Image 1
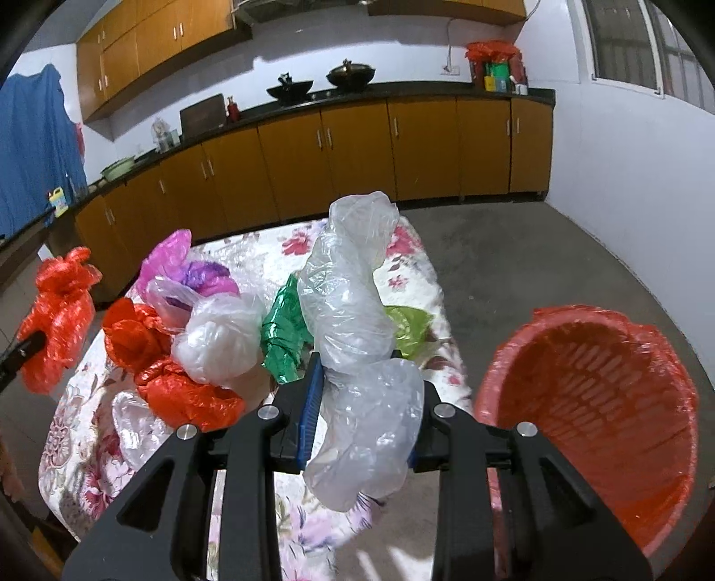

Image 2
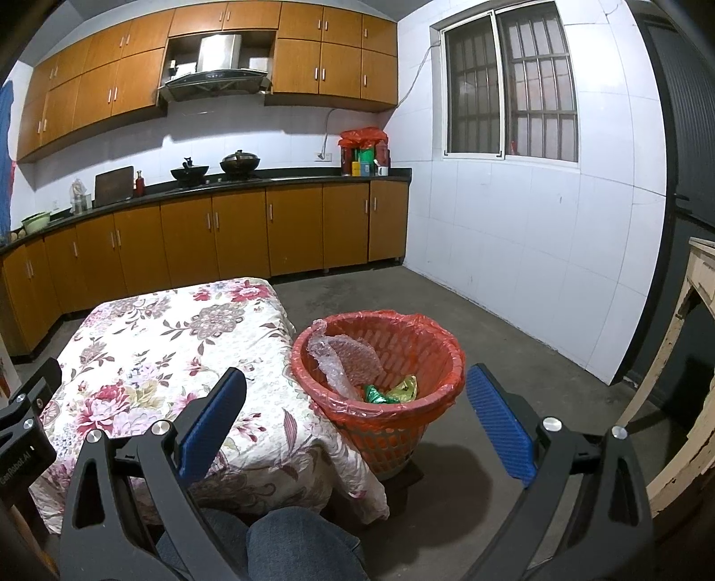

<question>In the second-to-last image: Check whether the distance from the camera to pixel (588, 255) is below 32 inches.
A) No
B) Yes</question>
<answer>A)</answer>
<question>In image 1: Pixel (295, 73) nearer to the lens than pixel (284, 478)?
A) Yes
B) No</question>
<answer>B)</answer>
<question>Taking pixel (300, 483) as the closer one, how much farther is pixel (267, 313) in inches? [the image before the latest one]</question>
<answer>4 inches.</answer>
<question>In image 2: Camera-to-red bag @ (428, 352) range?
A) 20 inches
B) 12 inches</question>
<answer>A)</answer>
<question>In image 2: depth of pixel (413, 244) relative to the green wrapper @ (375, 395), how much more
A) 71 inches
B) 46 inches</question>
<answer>A)</answer>
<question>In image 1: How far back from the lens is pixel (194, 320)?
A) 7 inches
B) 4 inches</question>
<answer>A)</answer>
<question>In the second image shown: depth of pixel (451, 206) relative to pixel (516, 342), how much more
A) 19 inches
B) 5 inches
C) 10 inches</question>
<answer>A)</answer>
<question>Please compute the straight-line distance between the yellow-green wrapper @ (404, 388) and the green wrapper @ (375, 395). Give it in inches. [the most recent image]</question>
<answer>3 inches.</answer>
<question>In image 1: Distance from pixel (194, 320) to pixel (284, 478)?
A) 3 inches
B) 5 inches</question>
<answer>B)</answer>
